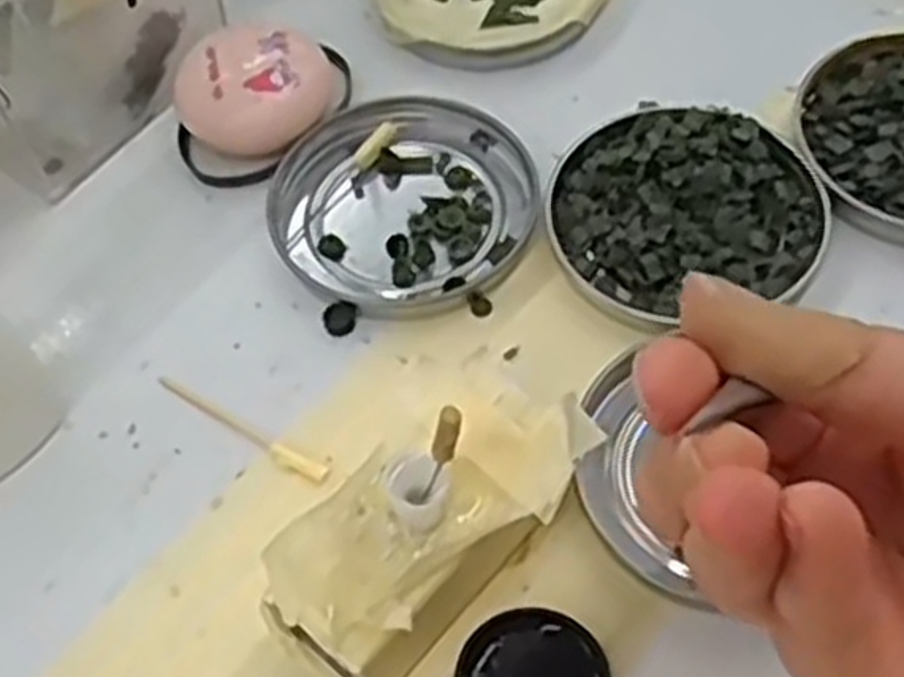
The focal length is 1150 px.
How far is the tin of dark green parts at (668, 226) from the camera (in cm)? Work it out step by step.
Edge pixels: (546, 215), (831, 215)
Actual size ≈ 8.2 cm
Apparent size = 831 - 546 = 285 px
Distance = focal length · actual size / apparent size = 1150 · 8.2 / 285 = 33.1 cm
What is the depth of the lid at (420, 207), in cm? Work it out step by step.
Edge pixels: (267, 205), (541, 205)
Actual size ≈ 8.3 cm
Apparent size = 541 - 267 = 274 px
Distance = focal length · actual size / apparent size = 1150 · 8.3 / 274 = 34.8 cm
